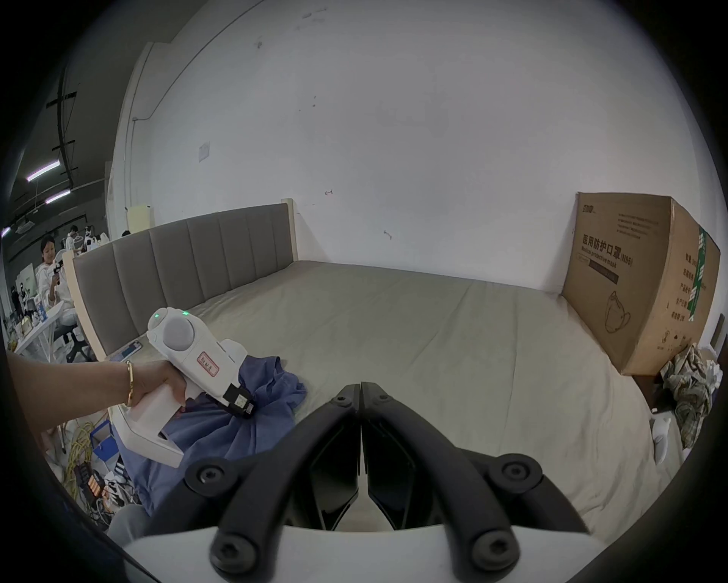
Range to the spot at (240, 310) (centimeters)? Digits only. 68.2
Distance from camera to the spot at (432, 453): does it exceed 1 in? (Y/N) Y.
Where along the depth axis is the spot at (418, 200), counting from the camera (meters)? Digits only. 0.919
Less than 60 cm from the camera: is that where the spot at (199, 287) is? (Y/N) N.
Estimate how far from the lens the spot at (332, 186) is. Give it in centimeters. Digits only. 106.1
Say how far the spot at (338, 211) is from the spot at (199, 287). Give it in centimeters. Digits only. 78.7
